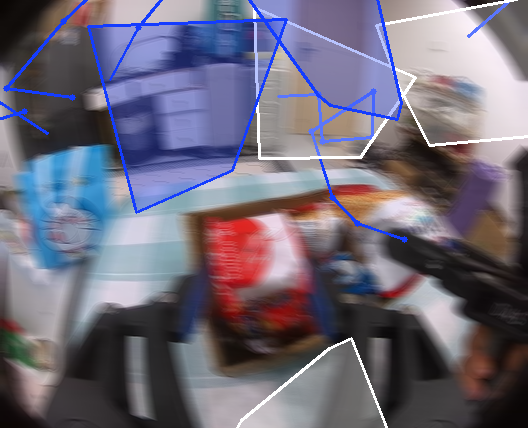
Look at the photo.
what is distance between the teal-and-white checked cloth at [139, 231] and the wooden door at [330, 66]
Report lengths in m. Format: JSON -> {"answer_m": 2.55}
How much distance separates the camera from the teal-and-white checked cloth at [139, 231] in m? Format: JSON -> {"answer_m": 0.33}
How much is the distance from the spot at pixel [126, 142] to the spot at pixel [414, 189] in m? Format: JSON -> {"answer_m": 2.53}
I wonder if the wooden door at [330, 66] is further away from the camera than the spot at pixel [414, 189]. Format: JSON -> {"answer": true}
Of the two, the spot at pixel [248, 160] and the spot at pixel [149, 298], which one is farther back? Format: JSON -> {"answer": "spot at pixel [248, 160]"}
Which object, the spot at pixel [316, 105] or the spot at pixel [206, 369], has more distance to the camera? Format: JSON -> {"answer": "spot at pixel [316, 105]"}
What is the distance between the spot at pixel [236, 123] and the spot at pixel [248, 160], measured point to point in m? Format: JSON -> {"answer_m": 0.34}
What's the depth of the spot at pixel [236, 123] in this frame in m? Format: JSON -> {"answer_m": 1.59}
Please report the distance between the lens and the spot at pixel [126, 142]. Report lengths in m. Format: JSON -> {"answer_m": 1.45}
